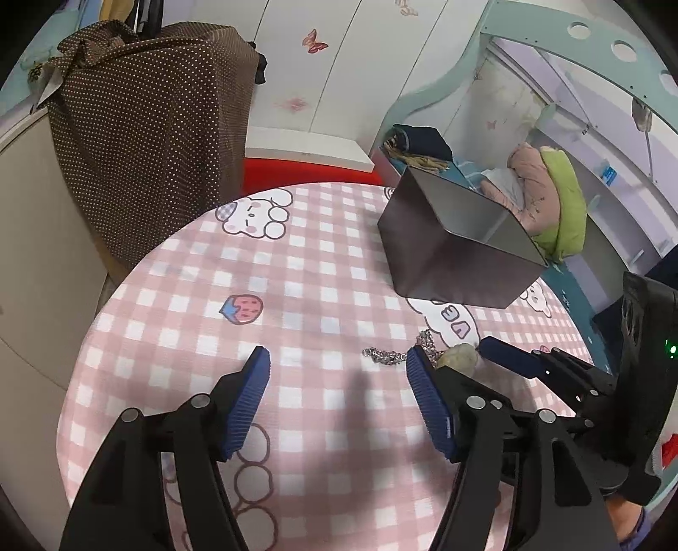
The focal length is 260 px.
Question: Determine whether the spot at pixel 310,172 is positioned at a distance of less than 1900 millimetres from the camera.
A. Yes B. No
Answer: A

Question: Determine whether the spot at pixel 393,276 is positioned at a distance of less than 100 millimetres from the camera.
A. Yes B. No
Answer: B

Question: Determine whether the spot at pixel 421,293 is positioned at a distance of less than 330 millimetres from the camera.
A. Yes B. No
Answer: A

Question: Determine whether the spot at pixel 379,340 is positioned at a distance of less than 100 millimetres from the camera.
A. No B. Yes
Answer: A

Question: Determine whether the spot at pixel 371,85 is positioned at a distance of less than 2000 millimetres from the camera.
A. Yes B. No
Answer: A

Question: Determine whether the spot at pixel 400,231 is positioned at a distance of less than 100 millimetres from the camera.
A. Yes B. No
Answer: B

